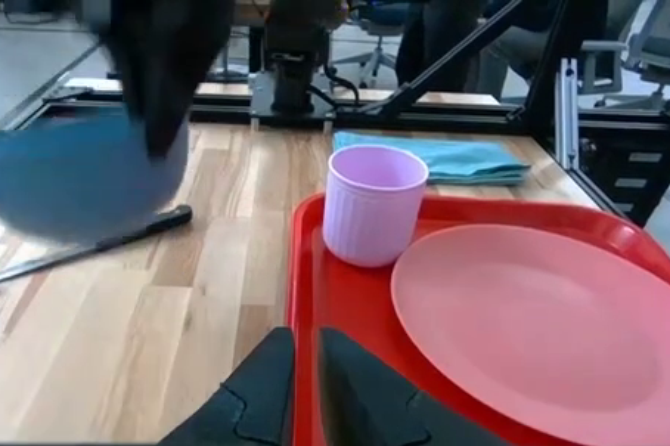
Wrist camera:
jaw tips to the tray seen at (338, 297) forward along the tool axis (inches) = 11
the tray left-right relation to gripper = right
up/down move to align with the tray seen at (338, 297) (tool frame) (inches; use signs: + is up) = -4
